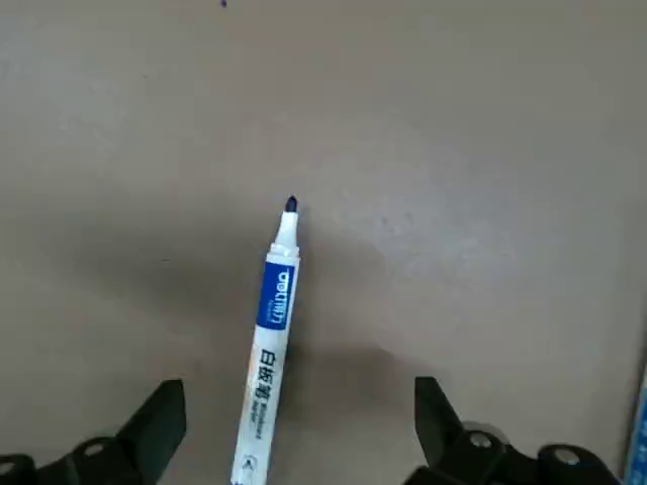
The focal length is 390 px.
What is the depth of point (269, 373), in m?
0.169
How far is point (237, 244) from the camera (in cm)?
18.0
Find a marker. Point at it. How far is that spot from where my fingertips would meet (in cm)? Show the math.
Where the fingertips would meet: pixel (303, 381), depth ≈ 15.6 cm
Marker: pixel (270, 323), depth ≈ 16.7 cm
Ahead = object depth − fingertip depth = 16.7 − 15.6 = 1.1 cm
Right of the fingertips ≈ -1.5 cm
Down from the fingertips ≈ -2.1 cm
Total distance = √(ahead² + right² + down²) = √(1.1² + (-1.5)² + (-2.1)²) = 2.8 cm
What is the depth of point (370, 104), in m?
0.180
